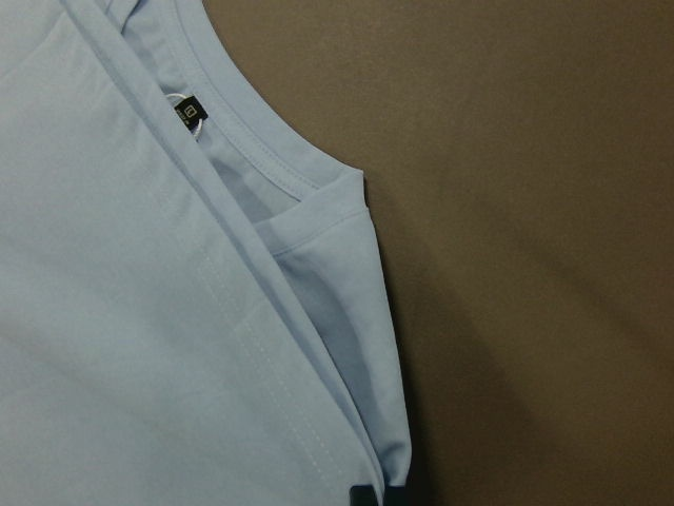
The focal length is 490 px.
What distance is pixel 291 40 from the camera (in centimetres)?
23.9

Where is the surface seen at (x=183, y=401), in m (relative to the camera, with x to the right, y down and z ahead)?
(-0.065, 0.063, 0.206)

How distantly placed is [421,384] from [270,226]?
0.312 feet

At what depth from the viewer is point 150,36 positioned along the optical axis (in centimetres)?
26.2

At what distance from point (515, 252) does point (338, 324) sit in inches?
3.05

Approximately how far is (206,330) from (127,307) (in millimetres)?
45

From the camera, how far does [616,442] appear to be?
0.172 meters

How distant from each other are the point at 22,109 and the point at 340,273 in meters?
0.209

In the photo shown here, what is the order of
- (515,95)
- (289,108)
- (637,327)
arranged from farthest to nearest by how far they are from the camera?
(289,108) > (515,95) > (637,327)

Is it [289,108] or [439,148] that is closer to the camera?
[439,148]

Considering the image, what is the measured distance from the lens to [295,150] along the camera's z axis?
0.745 feet

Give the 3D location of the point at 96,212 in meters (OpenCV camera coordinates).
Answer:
(-0.123, -0.020, 0.247)

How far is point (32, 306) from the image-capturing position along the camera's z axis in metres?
0.240

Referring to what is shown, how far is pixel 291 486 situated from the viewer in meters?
0.185

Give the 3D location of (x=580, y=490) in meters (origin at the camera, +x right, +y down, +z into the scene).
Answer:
(0.086, 0.085, 0.172)

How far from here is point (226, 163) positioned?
23.5cm

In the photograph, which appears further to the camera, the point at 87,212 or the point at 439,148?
the point at 87,212

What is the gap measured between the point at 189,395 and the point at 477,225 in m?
0.140

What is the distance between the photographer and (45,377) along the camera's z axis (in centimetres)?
23.4

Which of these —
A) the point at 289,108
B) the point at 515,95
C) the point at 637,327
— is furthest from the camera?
the point at 289,108

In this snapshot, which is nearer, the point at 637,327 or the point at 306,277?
the point at 637,327

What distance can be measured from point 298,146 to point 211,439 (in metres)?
0.133

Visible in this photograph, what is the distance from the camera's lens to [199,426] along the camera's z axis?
0.663 ft
